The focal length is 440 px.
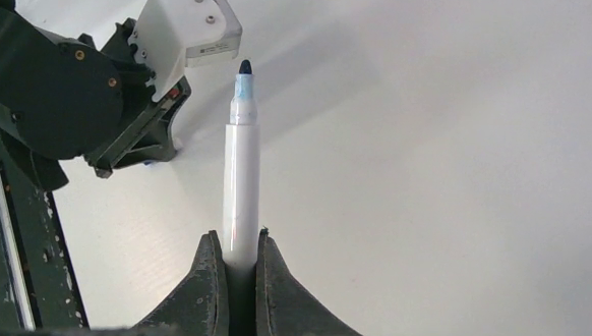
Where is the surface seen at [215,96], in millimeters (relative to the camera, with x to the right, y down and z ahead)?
(-80, -70, 430)

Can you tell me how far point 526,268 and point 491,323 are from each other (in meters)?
0.048

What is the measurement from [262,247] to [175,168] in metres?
0.305

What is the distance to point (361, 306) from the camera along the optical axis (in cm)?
34.1

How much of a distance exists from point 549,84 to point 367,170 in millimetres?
159

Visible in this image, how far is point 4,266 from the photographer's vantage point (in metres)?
0.402

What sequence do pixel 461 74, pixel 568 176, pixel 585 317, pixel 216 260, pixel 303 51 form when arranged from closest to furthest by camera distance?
pixel 216 260 → pixel 585 317 → pixel 568 176 → pixel 461 74 → pixel 303 51

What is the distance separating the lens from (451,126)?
37.9cm

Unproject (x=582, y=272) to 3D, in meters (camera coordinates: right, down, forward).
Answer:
(0.201, 0.074, 0.326)

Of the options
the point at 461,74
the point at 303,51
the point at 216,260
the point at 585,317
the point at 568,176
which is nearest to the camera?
the point at 216,260

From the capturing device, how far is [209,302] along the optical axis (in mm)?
86

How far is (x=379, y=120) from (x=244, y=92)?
0.297 m

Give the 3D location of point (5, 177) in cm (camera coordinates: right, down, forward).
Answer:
(-31.5, 1.0, 44.3)

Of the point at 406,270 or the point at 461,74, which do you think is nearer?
the point at 406,270

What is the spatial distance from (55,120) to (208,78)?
25.4 centimetres

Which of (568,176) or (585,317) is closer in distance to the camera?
(585,317)

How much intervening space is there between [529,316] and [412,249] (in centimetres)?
9.0

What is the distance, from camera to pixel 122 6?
49.4 centimetres

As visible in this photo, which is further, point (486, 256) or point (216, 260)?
point (486, 256)

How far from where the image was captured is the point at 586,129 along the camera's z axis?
360mm

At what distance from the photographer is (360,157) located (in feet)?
1.256

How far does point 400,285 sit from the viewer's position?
34.2 centimetres

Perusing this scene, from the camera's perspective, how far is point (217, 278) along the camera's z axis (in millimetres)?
100
